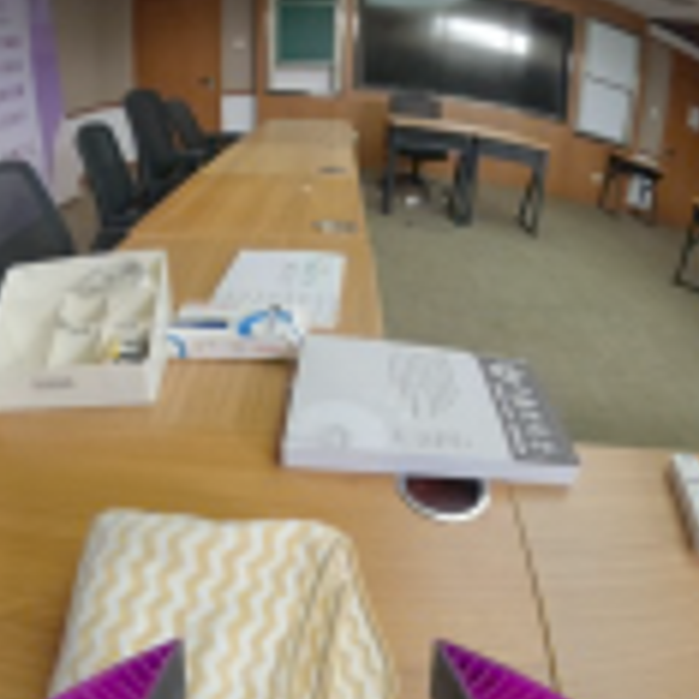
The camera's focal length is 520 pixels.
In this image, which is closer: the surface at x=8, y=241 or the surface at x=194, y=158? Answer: That would be the surface at x=8, y=241.
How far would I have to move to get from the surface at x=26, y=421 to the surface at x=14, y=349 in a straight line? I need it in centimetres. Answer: Estimated: 10.3 cm.
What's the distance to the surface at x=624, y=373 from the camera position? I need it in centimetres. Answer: The camera is 225.4 cm from the surface at x=624, y=373.
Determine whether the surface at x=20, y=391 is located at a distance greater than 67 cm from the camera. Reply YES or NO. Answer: NO.
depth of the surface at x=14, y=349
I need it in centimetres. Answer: Its depth is about 53.6 cm.
